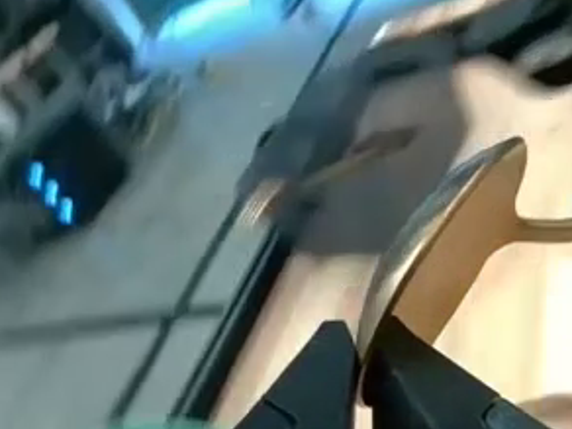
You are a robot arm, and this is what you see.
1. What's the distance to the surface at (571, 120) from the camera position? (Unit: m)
About 0.484 meters
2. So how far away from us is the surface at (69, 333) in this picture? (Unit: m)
About 2.620 meters
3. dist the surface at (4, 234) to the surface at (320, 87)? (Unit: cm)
About 323.8 centimeters
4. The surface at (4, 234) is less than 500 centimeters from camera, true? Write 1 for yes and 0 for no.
1
